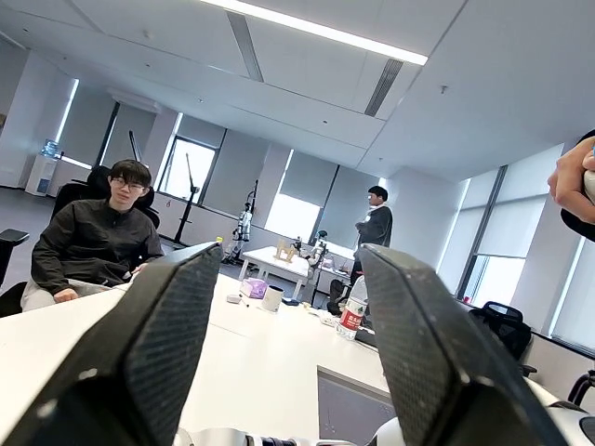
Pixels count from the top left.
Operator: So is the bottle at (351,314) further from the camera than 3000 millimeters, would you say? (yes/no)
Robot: no
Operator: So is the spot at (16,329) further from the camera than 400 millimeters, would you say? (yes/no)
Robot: yes
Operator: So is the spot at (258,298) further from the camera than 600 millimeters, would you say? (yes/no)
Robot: yes
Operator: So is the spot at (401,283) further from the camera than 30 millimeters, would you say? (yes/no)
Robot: yes
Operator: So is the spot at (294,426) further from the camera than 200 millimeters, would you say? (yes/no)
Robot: yes
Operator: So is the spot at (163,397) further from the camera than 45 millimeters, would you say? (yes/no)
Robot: yes
